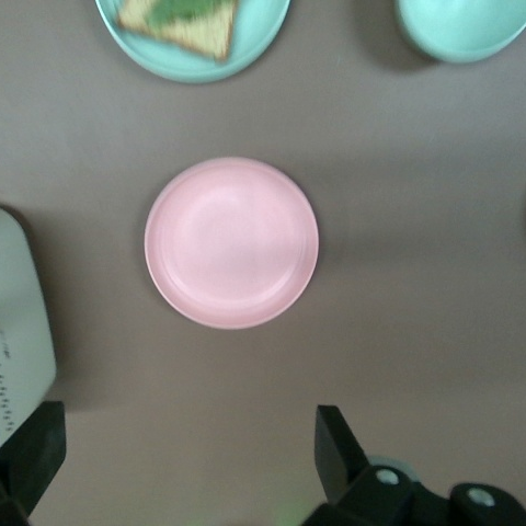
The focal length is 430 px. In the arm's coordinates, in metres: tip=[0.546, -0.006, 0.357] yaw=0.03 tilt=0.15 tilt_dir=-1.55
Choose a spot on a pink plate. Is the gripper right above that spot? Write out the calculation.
Pink plate: pixel (231, 242)
Spot straight below the gripper: (209, 249)
Gap right in the picture ≈ 0.026 m
Gap up in the picture ≈ 0.007 m
Picture right, in the arm's axes = (cos(yaw), sin(yaw)) = (cos(0.03), sin(0.03)) = (1.000, 0.030)
Picture up, in the arm's axes = (-sin(yaw), cos(yaw)) = (-0.030, 1.000)
Move = gap right * picture right + gap up * picture up = 0.026 * (1.000, 0.030) + 0.007 * (-0.030, 1.000) = (0.026, 0.008) m
Target = tip + move = (0.546, -0.006) + (0.026, 0.008) = (0.572, 0.002) m
Distance to move = sqrt(0.026^2 + 0.008^2) = 0.027 m
Lined up (within 0.02 m)? 0.027 >= 0.02, so no
